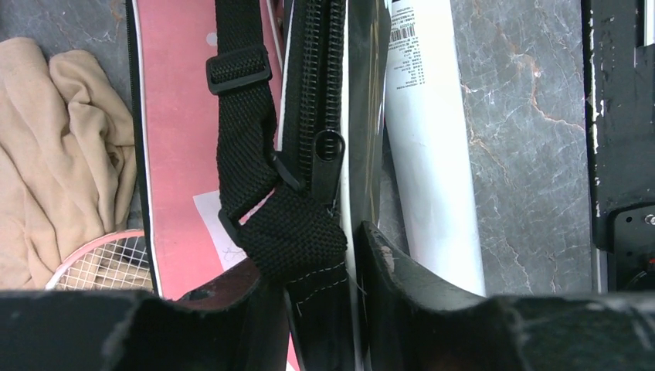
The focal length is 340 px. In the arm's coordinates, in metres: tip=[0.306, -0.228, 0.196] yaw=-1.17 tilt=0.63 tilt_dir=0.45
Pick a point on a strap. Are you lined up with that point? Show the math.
Strap: pixel (286, 232)
Where the gripper would land if lowered straight down: (328, 228)
Offset right in the image ~ -0.009 m
Offset up in the image ~ 0.022 m
Image right, in the arm's axes = (cos(yaw), sin(yaw)) = (cos(-1.17), sin(-1.17)) = (0.390, -0.921)
Image up, in the arm's axes = (-sin(yaw), cos(yaw)) = (0.921, 0.390)
Move = offset right * image right + offset up * image up = -0.009 * (0.390, -0.921) + 0.022 * (0.921, 0.390) = (0.017, 0.017) m
Target = tip + move = (0.306, -0.228) + (0.017, 0.017) = (0.323, -0.211) m
Distance to move = sqrt(0.017**2 + 0.017**2) = 0.024 m
Lined up (within 0.02 m)? 0.024 >= 0.02, so no
